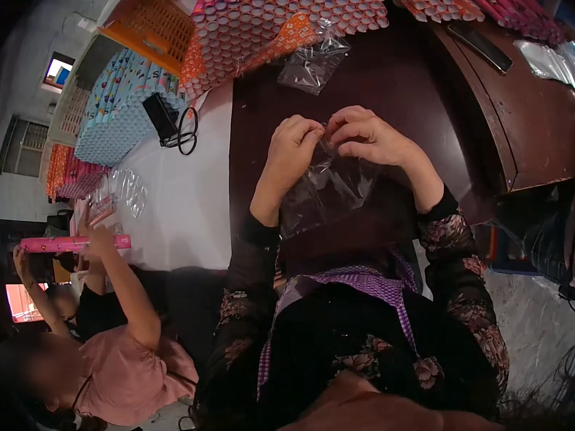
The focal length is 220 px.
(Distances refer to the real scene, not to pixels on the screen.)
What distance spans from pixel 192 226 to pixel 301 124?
0.423 metres

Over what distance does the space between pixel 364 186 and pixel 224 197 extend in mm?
332

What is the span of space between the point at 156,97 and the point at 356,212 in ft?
2.361

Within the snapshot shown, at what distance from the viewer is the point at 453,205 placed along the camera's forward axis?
26.9cm

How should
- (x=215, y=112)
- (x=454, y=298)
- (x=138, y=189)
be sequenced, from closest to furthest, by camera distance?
(x=454, y=298) → (x=215, y=112) → (x=138, y=189)

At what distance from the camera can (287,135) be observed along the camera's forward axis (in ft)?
0.938

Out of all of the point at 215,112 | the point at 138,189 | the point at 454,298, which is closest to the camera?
the point at 454,298

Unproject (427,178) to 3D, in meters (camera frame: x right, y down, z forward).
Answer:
(0.199, -0.054, 0.266)

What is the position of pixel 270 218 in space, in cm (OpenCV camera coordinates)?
(-2.5, 0.5, 32.5)

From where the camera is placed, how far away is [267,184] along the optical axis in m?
0.300

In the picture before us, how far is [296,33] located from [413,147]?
0.407m

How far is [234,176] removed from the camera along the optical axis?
20.94 inches

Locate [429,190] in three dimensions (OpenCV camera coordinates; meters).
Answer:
(0.206, -0.037, 0.273)

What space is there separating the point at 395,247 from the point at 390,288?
10.43 inches

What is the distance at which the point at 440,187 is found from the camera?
269 mm

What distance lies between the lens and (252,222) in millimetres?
368

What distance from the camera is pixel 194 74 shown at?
0.514m

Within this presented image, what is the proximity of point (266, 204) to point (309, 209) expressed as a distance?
0.150 m

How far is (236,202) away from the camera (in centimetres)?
52.5

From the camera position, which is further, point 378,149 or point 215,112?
point 215,112

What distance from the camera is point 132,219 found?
723mm

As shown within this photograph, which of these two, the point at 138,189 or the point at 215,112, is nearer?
the point at 215,112
